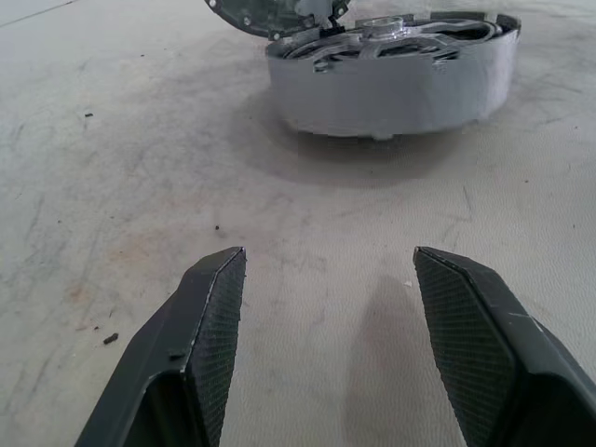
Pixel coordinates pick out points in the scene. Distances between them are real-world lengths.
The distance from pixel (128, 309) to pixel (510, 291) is 85 mm.
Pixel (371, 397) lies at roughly 73 mm from the camera.
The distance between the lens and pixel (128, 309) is 88 mm.
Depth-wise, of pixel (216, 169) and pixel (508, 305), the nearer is pixel (508, 305).
